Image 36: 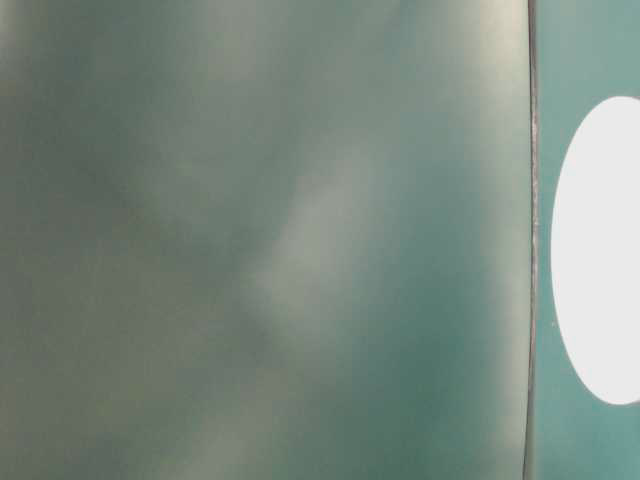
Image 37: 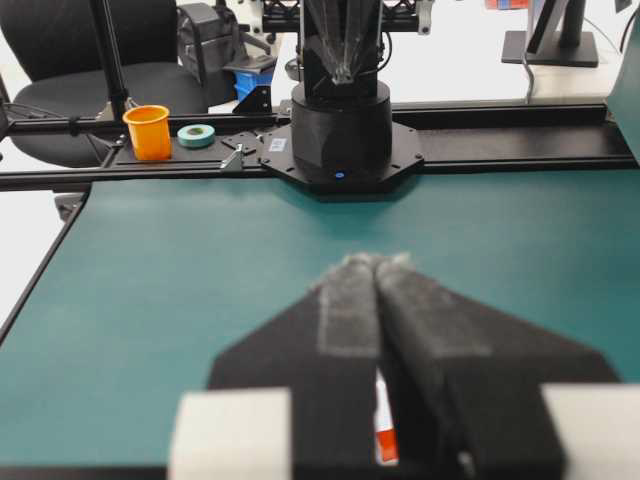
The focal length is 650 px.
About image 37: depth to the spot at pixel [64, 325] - 573 mm.
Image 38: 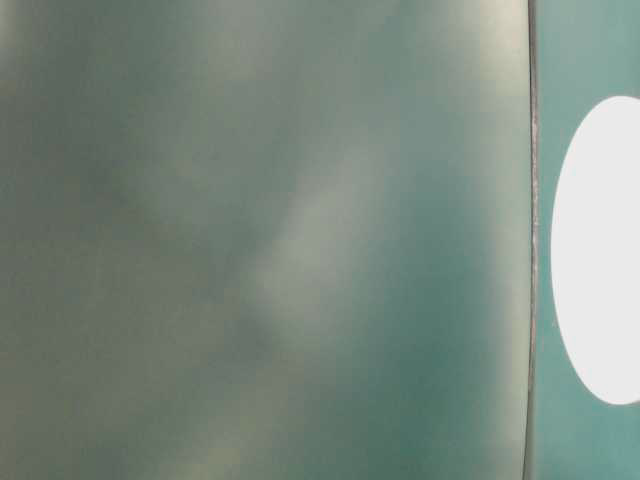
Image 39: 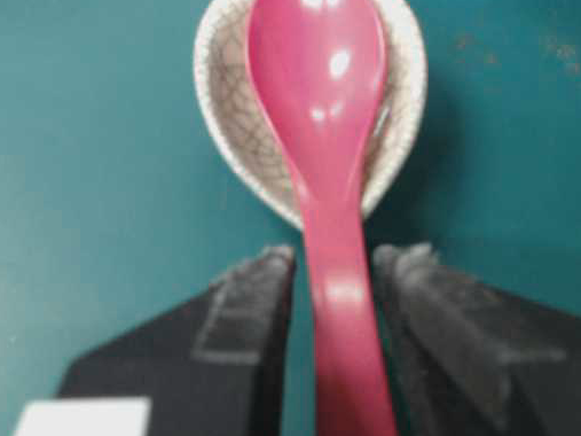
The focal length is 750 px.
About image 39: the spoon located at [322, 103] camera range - 203 mm.
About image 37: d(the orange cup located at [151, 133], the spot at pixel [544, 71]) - 673 mm.
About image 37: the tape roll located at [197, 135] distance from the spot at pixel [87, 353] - 409 mm.
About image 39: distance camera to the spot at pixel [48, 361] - 186 mm.
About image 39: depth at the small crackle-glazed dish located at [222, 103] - 203 mm.
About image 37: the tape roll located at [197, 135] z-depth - 872 mm.
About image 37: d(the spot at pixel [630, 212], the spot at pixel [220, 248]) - 446 mm.
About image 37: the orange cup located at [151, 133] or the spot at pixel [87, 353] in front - The spot at pixel [87, 353].
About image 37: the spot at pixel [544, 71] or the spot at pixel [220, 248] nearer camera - The spot at pixel [220, 248].
